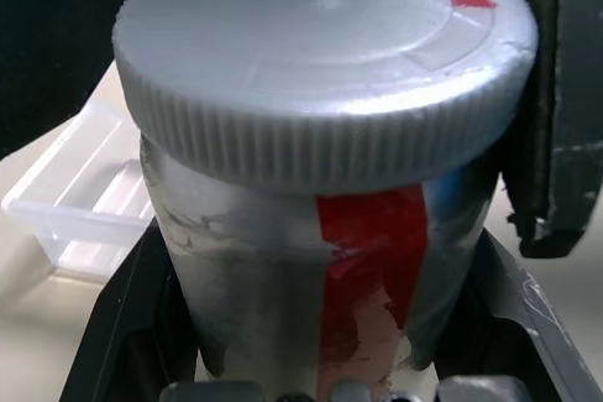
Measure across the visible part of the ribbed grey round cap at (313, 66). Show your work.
True size ≈ 5.3 cm
Opposite edges: (118, 66), (530, 66)
Size in pixels = 530 − 118 = 412 px
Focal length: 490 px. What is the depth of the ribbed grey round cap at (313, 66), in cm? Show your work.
Distance from the camera = focal length × true size / size in pixels = 490 × 5.3 / 412 = 6.3 cm
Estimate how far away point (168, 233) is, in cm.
8.0
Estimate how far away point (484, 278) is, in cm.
9.1
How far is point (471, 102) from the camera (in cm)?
5.5
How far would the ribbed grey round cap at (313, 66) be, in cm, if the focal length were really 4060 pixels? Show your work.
Distance from the camera = focal length × true size / size in pixels = 4060 × 5.3 / 412 = 52.2 cm
